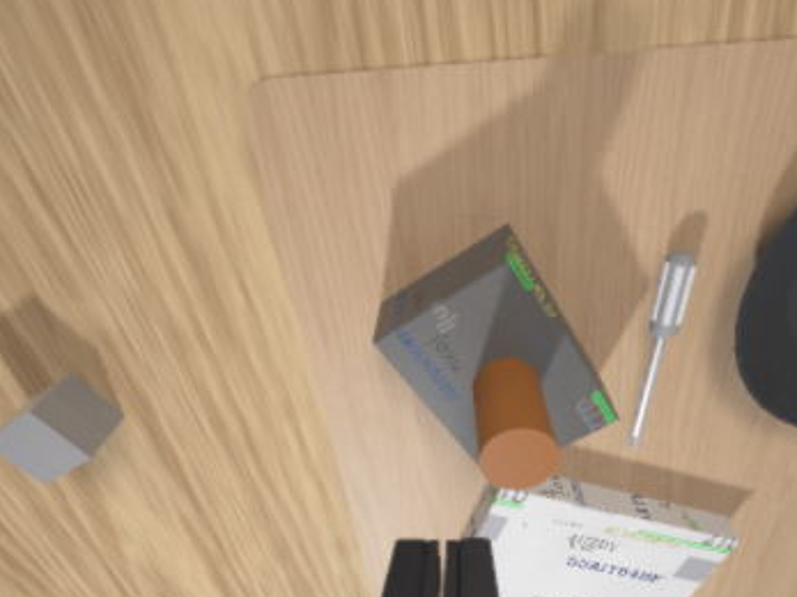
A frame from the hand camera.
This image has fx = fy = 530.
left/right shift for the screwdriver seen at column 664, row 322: right: 4in
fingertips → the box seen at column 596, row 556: 12in
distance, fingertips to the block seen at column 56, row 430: 11in
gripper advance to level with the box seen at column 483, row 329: 6in
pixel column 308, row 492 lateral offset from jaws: left: 4in
